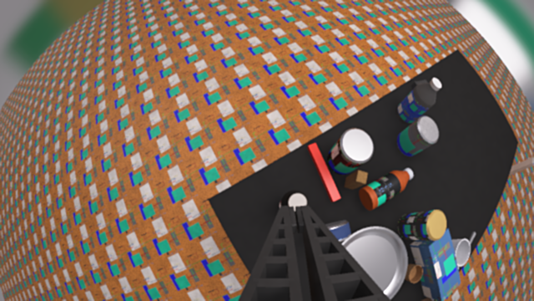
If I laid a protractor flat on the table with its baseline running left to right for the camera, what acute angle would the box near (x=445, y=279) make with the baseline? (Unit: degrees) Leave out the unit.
69
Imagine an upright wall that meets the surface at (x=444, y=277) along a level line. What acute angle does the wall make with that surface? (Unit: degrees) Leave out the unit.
90
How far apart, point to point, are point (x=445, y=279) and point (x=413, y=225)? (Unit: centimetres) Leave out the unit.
19.4
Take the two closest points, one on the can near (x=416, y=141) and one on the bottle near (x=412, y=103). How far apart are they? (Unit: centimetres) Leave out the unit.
2.8
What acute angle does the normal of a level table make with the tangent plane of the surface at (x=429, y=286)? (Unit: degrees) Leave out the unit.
0
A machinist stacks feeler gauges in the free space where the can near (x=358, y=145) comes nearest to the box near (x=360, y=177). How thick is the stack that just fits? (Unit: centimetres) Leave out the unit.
0.6
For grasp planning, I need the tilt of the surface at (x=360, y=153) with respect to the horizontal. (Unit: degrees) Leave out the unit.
0
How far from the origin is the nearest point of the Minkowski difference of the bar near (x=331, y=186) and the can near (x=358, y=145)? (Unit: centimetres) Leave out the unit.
1.0
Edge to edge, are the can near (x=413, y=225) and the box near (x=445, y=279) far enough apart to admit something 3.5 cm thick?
No.
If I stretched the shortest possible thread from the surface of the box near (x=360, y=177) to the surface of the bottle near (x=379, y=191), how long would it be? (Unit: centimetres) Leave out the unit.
1.0
